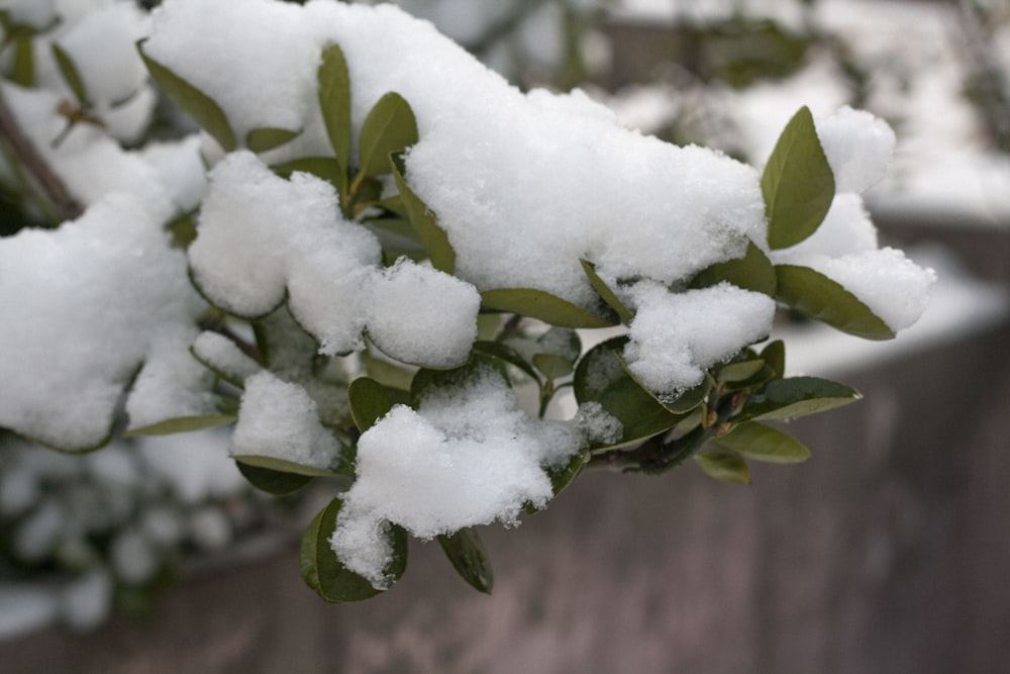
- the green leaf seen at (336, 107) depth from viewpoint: 45 cm.
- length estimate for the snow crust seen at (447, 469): 7 cm.
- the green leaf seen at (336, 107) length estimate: 4 cm.
